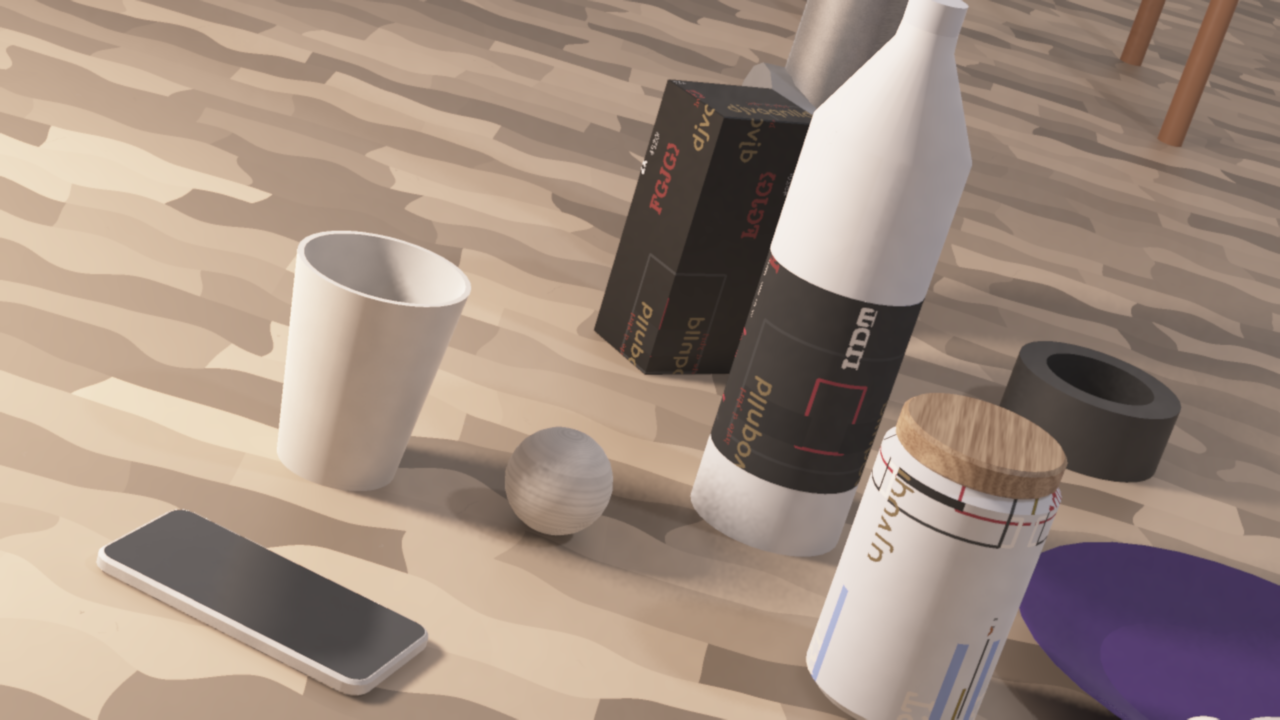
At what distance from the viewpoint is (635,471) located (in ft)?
4.137

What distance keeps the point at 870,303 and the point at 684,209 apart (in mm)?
232

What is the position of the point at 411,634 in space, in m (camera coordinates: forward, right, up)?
(1.013, -0.105, -0.126)

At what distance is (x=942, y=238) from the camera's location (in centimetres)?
116.8

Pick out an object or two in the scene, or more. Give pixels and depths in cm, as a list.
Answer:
- box (701, 226): 136.2 cm
- jar (936, 561): 102.9 cm

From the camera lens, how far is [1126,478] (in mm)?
1456

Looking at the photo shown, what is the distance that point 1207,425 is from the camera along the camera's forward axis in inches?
63.25

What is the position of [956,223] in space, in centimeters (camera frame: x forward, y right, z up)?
(190.2, 27.3, 11.8)

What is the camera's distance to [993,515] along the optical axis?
3.340 feet

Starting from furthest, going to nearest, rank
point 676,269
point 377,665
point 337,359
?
point 676,269, point 337,359, point 377,665

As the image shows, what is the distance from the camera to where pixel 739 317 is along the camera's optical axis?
1.417 metres

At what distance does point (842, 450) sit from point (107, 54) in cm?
76.0

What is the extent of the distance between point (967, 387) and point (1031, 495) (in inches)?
20.43

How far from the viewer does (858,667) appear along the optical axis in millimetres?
1060

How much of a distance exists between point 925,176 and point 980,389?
17.11 inches

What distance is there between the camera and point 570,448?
1.134 m

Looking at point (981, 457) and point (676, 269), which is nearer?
point (981, 457)

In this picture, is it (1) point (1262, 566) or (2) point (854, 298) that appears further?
(1) point (1262, 566)
